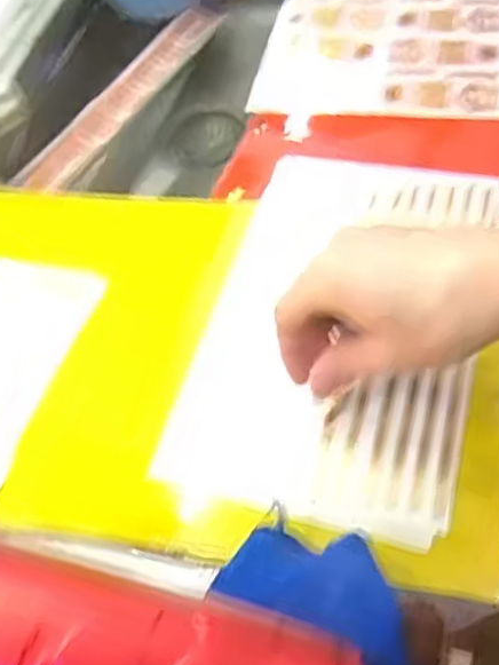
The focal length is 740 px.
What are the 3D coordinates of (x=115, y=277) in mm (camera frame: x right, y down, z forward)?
(-89, -37, 494)

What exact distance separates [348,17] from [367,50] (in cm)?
4.5

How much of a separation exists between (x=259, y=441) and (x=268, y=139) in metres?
0.240

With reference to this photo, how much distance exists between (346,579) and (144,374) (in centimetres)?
19.6

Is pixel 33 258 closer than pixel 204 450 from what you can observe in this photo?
No

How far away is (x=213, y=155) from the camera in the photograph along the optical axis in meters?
0.743

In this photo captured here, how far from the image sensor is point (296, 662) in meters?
0.265

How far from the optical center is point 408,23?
2.010 ft

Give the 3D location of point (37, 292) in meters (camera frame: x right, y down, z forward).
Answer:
(-0.143, -0.027, 0.504)

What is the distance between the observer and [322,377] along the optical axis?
0.379 meters

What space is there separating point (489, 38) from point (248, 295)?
0.307m

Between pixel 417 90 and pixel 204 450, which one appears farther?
pixel 417 90

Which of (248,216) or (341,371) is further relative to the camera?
(248,216)

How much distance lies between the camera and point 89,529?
406mm

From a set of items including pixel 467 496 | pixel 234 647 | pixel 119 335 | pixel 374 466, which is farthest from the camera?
pixel 119 335

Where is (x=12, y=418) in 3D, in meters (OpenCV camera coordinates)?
(-0.143, 0.052, 0.454)

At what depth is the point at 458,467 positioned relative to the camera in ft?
1.231

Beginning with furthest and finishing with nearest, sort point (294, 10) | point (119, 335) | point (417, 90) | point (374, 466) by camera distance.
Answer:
1. point (294, 10)
2. point (417, 90)
3. point (119, 335)
4. point (374, 466)

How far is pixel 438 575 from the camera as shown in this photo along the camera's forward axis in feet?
1.152

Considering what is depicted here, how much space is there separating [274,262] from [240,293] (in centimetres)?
3.0

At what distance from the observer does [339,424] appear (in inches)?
16.16

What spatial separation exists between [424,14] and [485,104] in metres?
0.124

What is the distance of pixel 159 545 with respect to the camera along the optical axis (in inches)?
15.72
